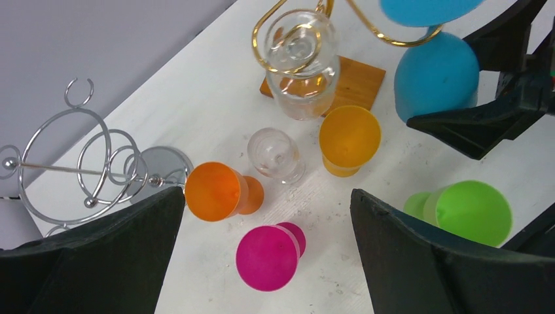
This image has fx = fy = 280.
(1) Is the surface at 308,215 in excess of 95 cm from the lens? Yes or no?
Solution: No.
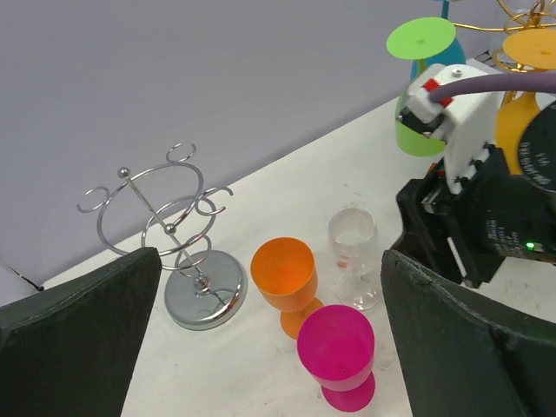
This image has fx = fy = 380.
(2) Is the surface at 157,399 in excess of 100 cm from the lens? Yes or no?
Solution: No.
